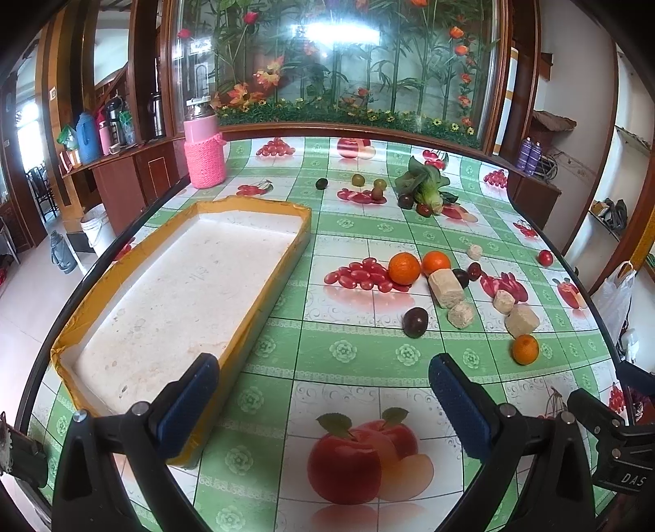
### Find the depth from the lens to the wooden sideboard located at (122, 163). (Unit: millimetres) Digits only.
949

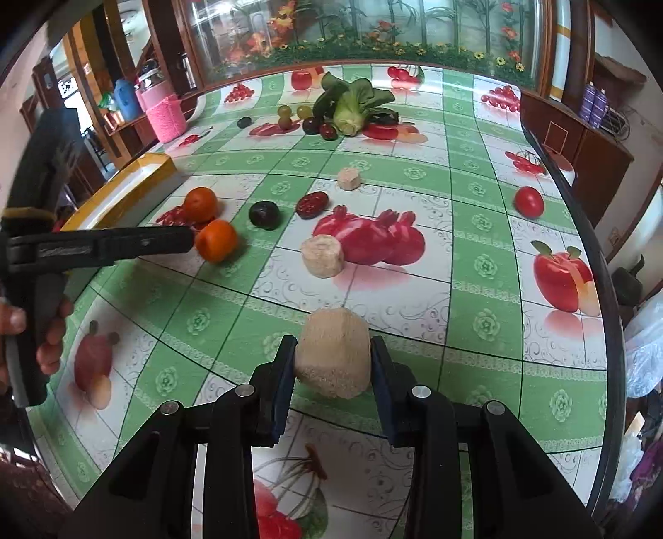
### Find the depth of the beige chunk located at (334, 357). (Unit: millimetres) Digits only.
99

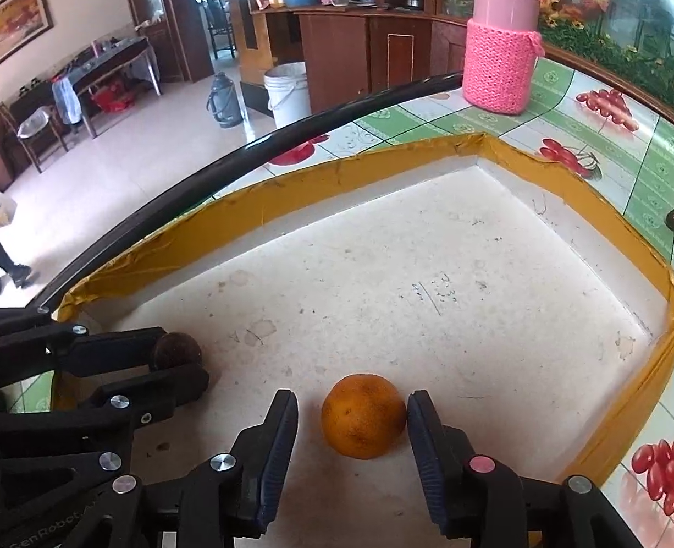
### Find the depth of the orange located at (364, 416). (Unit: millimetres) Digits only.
106

